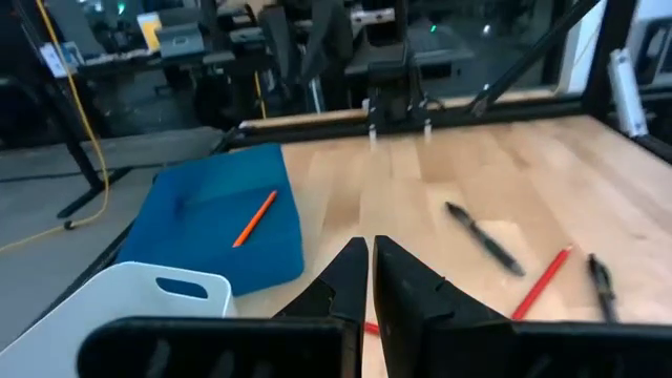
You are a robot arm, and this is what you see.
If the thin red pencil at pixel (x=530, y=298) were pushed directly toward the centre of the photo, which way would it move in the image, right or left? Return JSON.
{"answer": "left"}
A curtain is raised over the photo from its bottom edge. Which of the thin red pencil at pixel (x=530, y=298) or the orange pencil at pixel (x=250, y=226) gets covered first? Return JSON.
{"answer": "the thin red pencil"}
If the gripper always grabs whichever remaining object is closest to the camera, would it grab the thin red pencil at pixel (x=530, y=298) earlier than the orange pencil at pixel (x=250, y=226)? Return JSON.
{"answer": "yes"}
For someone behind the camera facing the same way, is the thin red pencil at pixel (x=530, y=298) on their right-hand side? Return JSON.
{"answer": "yes"}
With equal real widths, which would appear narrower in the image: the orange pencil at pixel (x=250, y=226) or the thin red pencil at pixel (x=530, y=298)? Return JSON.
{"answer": "the orange pencil"}
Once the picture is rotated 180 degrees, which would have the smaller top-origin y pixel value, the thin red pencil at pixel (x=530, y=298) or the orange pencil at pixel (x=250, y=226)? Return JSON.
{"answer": "the thin red pencil"}
